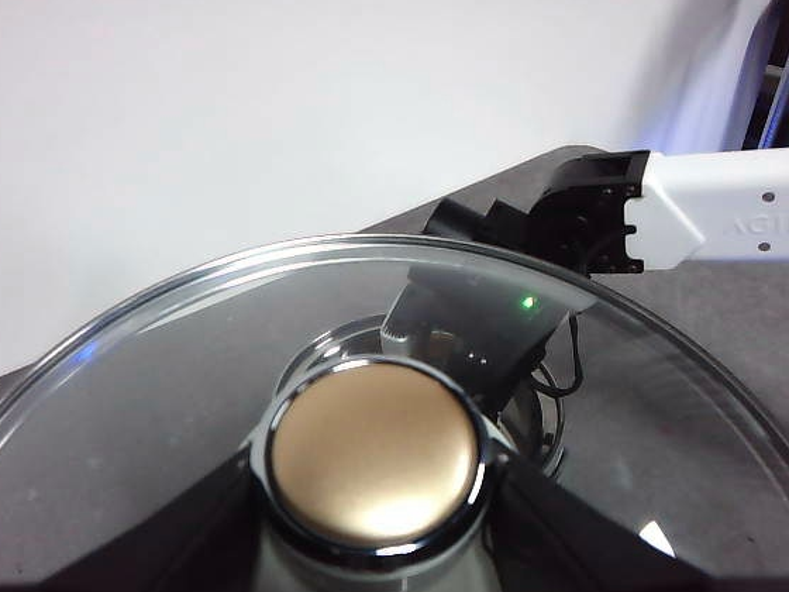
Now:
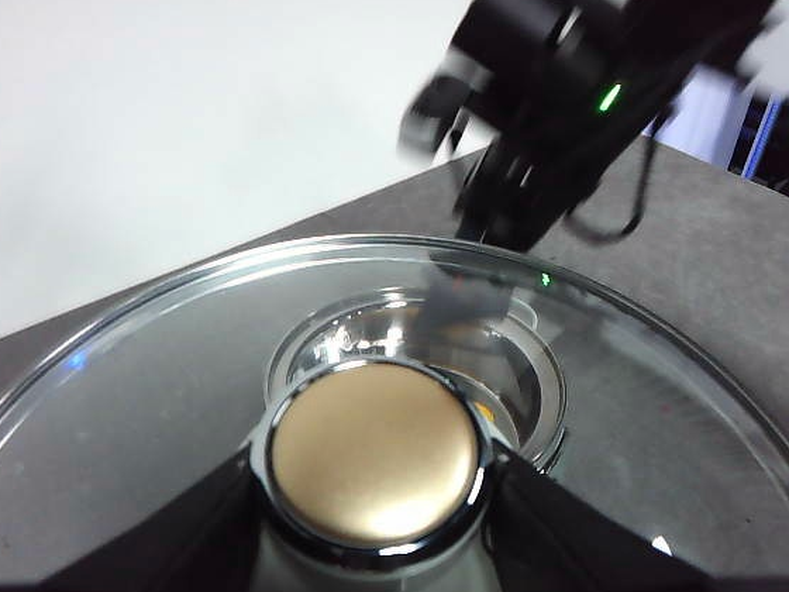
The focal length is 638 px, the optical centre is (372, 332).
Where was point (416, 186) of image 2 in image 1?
[415, 218]
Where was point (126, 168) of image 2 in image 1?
[130, 205]
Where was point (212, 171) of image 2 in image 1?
[214, 206]
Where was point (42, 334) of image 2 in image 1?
hidden
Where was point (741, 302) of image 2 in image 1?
[741, 325]
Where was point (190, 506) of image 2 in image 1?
on the gripper
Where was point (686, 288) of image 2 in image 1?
[685, 312]
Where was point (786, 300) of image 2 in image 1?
[786, 323]
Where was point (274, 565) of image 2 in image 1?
moved
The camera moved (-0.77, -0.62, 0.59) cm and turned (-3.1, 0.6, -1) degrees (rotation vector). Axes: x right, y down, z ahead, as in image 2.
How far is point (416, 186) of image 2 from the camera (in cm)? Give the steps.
In image 1: (415, 218)
Lens distortion: small
Corrected for the turn = (415, 218) rotated by (3.1, -0.6, 1) degrees = (411, 183)
Parallax in x = 411 − 416 = -5 px, too small to triangulate
Depth ≈ 99.5 cm
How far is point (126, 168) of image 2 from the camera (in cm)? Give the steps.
In image 1: (130, 205)
Lens distortion: small
Corrected for the turn = (130, 205) rotated by (3.1, -0.6, 1) degrees = (122, 164)
Parallax in x = 122 − 126 = -4 px, too small to triangulate
Depth ≈ 72.7 cm
